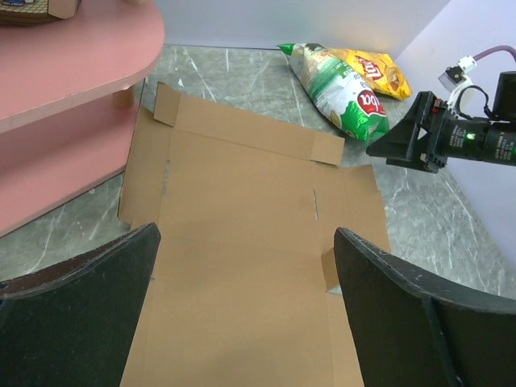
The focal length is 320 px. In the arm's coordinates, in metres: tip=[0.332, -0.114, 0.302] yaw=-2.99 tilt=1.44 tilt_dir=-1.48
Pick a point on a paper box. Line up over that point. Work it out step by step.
Paper box: at (246, 193)
Where the gripper would land: (161, 323)
Error right in the picture ≈ 0.100 m
Error up in the picture ≈ 0.204 m
Picture right, in the arm's axes = (cos(yaw), sin(yaw)) = (cos(-2.99), sin(-2.99)) = (-0.989, -0.151)
Picture up, in the arm's axes = (-sin(yaw), cos(yaw)) = (0.151, -0.989)
Move = error right × picture right + error up × picture up = 0.100 × (-0.989, -0.151) + 0.204 × (0.151, -0.989) = (-0.068, -0.217) m
Target = tip + move = (0.332, -0.114) + (-0.068, -0.217) = (0.264, -0.331) m
Length of the move = √((-0.068)² + (-0.217)²) = 0.227 m
Lined up before the move (within 0.02 m)? 0.227 ≥ 0.02, so no
